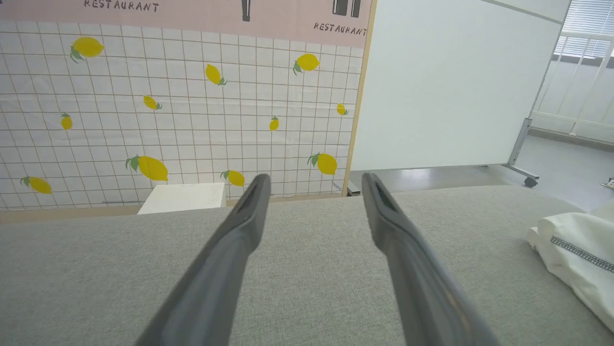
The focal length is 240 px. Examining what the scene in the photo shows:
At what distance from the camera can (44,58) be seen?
1.906 ft

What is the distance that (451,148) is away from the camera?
50.77 inches

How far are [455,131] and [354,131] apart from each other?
0.718m

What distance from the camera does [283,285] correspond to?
22.4 cm

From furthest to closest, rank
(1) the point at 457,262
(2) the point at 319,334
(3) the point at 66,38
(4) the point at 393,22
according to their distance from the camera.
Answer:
(4) the point at 393,22 > (3) the point at 66,38 > (1) the point at 457,262 > (2) the point at 319,334

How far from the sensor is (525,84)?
4.057 feet

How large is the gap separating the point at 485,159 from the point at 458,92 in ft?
1.711

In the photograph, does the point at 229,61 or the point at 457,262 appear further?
the point at 229,61

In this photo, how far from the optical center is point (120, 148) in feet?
2.376

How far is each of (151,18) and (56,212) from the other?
2.334ft

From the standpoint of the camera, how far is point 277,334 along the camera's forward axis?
0.594ft

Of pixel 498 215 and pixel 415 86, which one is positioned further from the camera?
pixel 415 86

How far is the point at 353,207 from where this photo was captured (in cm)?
36.8

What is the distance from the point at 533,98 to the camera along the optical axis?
49.44 inches

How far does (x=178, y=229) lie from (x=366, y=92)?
3.077ft

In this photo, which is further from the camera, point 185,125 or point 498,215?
point 185,125

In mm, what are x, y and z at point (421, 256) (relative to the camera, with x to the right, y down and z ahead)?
(44, 35, 87)

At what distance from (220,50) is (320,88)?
0.326 m

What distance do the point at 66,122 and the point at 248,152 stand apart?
0.528 metres

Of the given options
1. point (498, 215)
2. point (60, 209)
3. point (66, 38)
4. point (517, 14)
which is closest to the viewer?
point (498, 215)

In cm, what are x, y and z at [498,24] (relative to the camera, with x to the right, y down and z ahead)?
(89.7, -64.8, 104.9)

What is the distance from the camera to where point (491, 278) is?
0.244m

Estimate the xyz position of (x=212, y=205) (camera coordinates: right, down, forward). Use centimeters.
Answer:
(-28.3, 12.7, 72.2)
